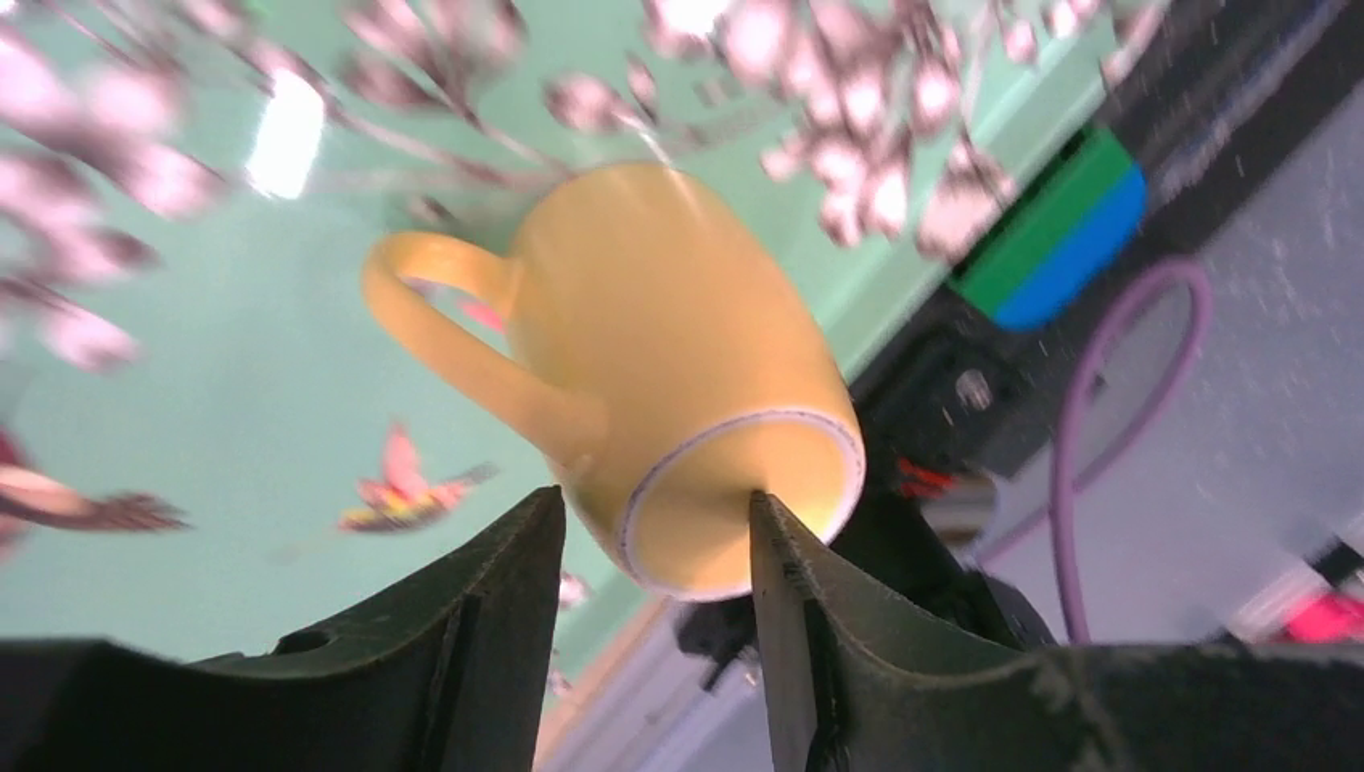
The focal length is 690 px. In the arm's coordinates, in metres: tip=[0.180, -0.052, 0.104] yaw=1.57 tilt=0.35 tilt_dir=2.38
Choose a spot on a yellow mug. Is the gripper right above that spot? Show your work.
Yellow mug: pixel (669, 390)
Going straight down, the gripper lands at: (655, 505)
Error right in the image ≈ 0.003 m
Error up in the image ≈ 0.028 m
Image right, in the arm's axes = (cos(yaw), sin(yaw)) = (cos(1.57), sin(1.57)) = (0.001, 1.000)
Image up, in the arm's axes = (-sin(yaw), cos(yaw)) = (-1.000, 0.001)
Move = error right * image right + error up * image up = 0.003 * (0.001, 1.000) + 0.028 * (-1.000, 0.001) = (-0.028, 0.003) m
New position = tip + move = (0.180, -0.052) + (-0.028, 0.003) = (0.152, -0.049) m
Distance to move = sqrt((-0.028)^2 + 0.003^2) = 0.028 m
Lined up (within 0.02 m)? 0.028 >= 0.02, so no
